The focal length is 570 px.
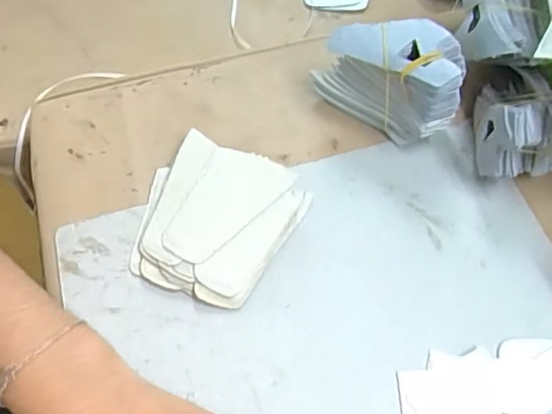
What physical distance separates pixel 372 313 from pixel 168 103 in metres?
0.21

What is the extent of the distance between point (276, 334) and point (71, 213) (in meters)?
0.16

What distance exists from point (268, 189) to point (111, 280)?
0.374 feet

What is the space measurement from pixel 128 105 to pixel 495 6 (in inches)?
10.55

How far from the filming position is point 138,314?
1.133 feet

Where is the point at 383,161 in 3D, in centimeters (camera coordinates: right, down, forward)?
(7.5, -3.2, 39.9)

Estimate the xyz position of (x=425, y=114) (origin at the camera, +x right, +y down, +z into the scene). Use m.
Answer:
(0.096, -0.059, 0.366)

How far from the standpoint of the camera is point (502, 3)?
1.295 feet

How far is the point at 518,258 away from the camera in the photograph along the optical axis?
1.184ft

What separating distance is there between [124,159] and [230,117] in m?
0.08

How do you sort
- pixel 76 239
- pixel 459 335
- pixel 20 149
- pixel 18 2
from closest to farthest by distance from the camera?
pixel 459 335 → pixel 76 239 → pixel 20 149 → pixel 18 2

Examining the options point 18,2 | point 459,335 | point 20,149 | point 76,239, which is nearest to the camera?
point 459,335

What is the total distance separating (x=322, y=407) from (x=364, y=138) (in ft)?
0.61

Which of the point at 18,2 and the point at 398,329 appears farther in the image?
the point at 18,2

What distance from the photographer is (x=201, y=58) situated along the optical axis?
1.507ft

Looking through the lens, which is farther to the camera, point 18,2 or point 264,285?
point 18,2

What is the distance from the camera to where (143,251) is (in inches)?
14.06

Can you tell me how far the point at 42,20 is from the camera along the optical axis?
512mm

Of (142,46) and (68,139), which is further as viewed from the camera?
(142,46)

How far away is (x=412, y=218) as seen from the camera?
377mm

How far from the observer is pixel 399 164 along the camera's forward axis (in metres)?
0.40

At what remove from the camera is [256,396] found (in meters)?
0.32

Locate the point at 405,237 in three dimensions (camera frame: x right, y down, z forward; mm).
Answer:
(84, 20, 371)
